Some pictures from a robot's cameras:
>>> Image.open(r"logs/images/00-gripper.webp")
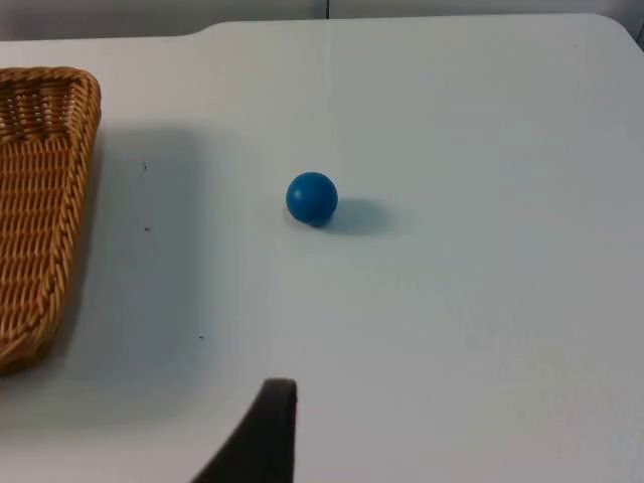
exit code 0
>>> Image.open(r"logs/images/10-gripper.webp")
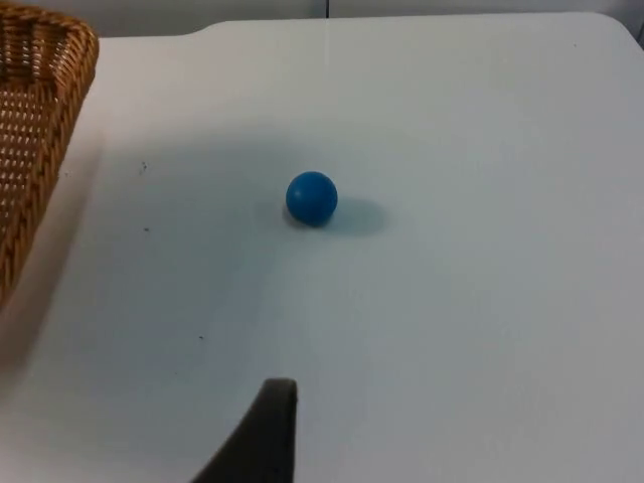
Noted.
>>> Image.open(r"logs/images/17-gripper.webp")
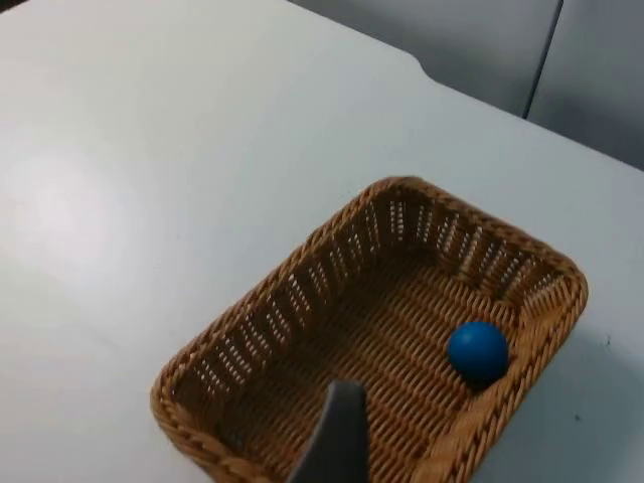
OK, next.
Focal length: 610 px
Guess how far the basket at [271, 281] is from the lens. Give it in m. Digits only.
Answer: 0.467
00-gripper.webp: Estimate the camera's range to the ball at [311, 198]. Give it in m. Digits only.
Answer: 0.467
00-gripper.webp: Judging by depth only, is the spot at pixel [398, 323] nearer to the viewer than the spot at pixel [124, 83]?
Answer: yes
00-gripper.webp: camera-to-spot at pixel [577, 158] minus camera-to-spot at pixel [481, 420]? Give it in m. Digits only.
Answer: 0.160
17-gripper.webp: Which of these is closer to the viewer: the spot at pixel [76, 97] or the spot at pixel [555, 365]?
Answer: spot at pixel [555, 365]
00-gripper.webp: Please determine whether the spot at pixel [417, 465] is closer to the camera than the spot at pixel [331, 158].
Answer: yes
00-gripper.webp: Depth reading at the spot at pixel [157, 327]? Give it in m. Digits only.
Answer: 0.431
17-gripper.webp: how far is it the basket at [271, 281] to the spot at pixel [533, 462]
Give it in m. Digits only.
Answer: 0.230
